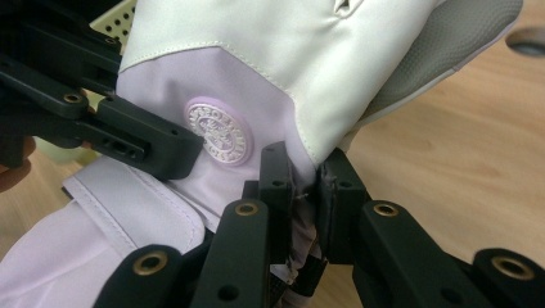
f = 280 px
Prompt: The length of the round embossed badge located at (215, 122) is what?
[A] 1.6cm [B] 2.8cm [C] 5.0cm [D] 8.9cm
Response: [B]

